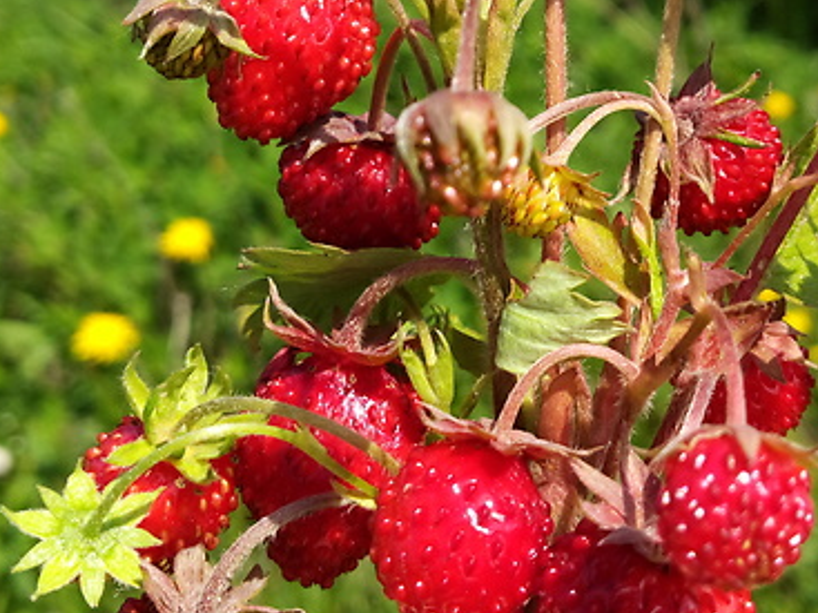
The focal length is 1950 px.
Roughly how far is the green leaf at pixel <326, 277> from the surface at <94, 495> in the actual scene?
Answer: A straight line from the green leaf at pixel <326, 277> to the surface at <94, 495> would be 25mm long.
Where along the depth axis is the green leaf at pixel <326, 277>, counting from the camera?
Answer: Along the camera's viewing axis, the green leaf at pixel <326, 277> is 155mm out.
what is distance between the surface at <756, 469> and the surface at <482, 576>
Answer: The distance separating the surface at <756, 469> and the surface at <482, 576> is roughly 26mm.
